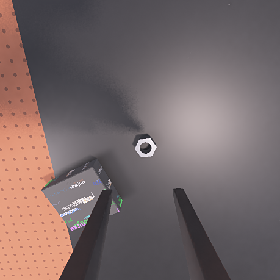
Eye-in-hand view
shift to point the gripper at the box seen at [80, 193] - Left 65 millimetres; down 46 millimetres.
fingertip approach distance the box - 66 millimetres.
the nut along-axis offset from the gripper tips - 82 millimetres.
